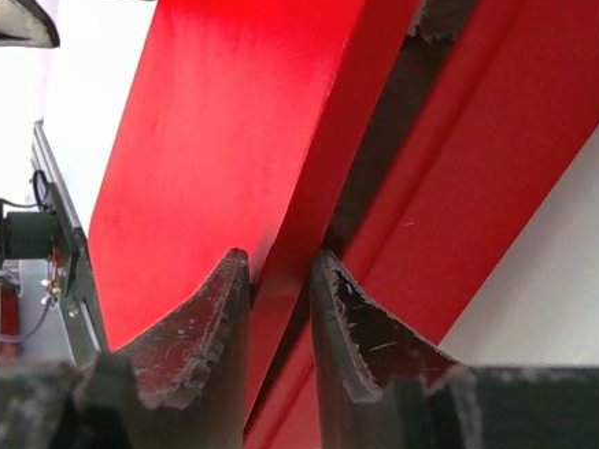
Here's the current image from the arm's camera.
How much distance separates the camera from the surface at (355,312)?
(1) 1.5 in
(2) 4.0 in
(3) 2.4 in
2
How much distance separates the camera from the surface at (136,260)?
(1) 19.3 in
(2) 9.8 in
2
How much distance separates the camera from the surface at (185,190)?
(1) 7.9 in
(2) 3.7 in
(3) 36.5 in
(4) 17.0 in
1
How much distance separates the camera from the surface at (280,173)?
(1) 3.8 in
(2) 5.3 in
2
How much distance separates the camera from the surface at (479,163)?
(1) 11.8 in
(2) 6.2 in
2
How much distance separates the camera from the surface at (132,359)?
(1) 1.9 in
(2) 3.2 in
2
